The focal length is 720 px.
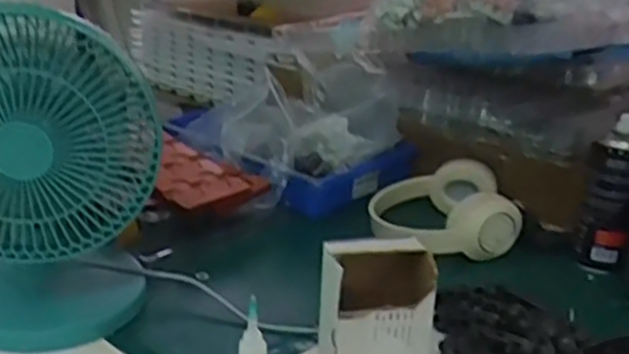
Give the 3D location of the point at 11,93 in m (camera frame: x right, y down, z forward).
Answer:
(-0.254, -0.070, 0.599)

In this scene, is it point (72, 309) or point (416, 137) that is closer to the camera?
point (72, 309)

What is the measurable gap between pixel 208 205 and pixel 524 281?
0.410m

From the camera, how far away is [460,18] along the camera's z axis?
1.030 m

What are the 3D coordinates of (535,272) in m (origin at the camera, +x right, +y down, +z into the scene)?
(0.274, 0.119, 0.910)

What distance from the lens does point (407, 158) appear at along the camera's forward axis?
1.114 meters

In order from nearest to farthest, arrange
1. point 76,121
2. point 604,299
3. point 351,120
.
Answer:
point 76,121
point 604,299
point 351,120

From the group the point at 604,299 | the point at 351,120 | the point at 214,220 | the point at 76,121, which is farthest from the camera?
the point at 351,120

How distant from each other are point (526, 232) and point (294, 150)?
334 millimetres

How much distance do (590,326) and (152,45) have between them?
3.870 feet

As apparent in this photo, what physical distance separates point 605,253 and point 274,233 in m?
0.407

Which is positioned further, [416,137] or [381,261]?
[416,137]

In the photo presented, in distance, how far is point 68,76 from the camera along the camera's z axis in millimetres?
616

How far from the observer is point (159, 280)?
791mm

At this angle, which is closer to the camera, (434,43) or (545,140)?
(545,140)

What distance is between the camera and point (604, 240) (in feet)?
2.919

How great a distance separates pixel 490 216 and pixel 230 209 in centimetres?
34.7

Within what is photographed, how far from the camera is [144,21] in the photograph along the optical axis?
64.91 inches

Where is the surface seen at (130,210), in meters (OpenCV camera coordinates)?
(-0.172, 0.031, 0.670)

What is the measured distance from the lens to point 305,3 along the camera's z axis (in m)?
1.317

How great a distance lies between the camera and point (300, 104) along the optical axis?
1.125 meters

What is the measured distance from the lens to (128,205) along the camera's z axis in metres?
0.666

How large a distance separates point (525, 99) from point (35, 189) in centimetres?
70.2
